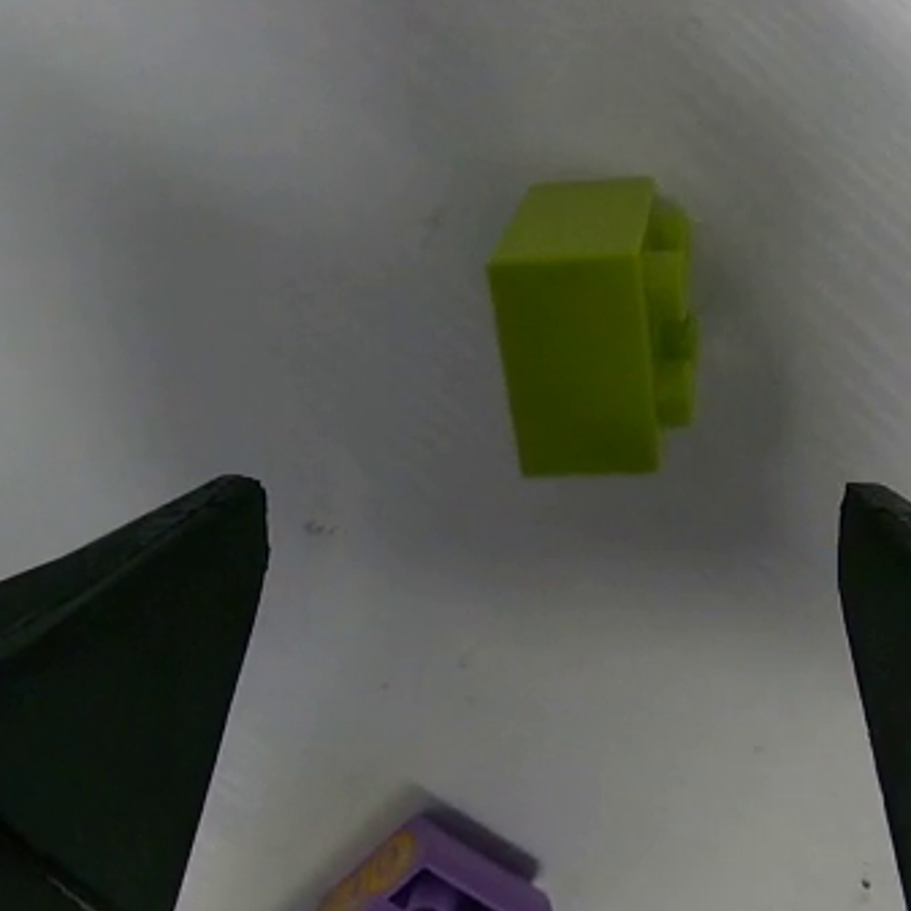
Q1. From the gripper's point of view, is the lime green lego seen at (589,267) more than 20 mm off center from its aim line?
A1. Yes

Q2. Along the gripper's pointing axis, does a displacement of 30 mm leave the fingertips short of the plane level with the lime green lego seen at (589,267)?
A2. No

